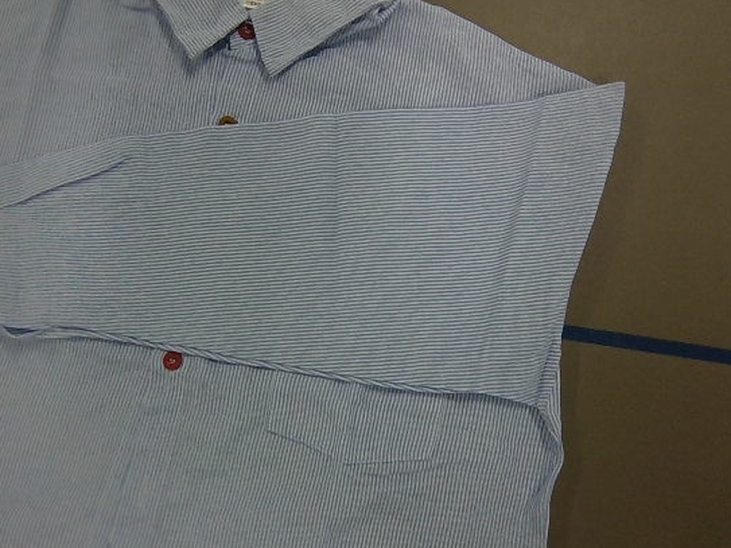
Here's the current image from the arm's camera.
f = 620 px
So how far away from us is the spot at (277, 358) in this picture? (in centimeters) 41.6
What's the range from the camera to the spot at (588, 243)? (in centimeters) 43.0
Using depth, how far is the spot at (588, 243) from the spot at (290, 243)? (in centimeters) 20.4
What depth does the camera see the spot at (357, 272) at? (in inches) 16.6
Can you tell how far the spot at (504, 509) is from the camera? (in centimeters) 40.2
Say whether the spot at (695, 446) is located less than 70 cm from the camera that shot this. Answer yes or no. yes
